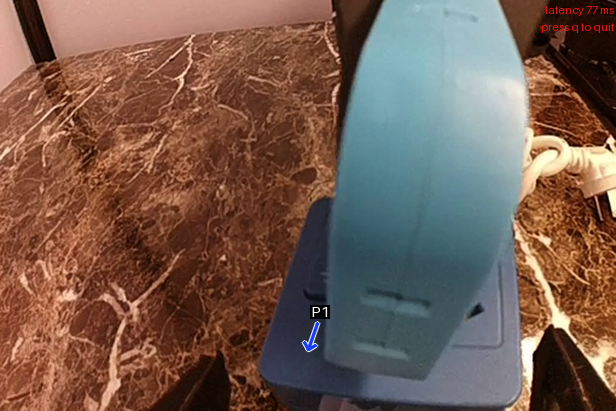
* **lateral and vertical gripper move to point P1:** 0.4 inches to the left / 0.7 inches up
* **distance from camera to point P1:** 3.2 inches
